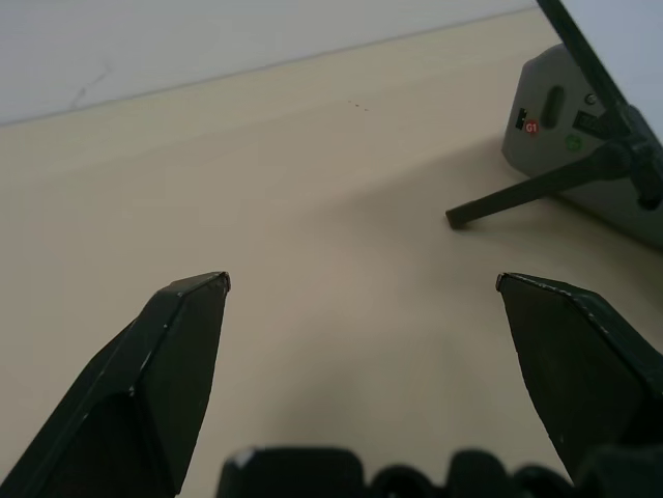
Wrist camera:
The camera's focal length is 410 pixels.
measured depth of the surface at <166, 360>: 6.5 cm
the surface at <633, 136> behind the surface at <580, 324> (depth): 5.5 cm
the surface at <184, 342> / the surface at <633, 136> distance: 14.2 cm
the surface at <595, 356> depth from viewpoint: 6.8 cm
dist the surface at <166, 360> to the surface at <571, 335>: 7.0 cm
viewer distance to the surface at <571, 335>: 7.4 cm
the surface at <184, 342> distance from lens: 7.2 cm
